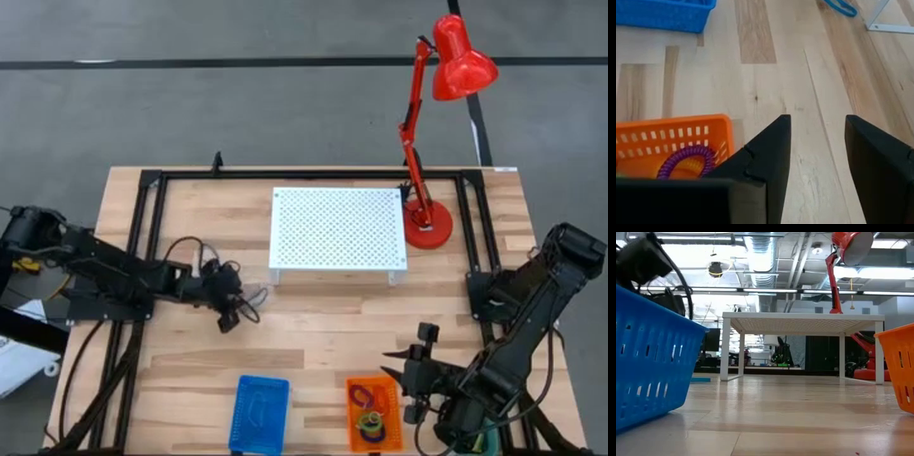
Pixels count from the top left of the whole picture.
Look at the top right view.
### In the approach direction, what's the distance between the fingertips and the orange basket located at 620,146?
9.0 centimetres.

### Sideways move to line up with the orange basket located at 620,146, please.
15.4 centimetres left.

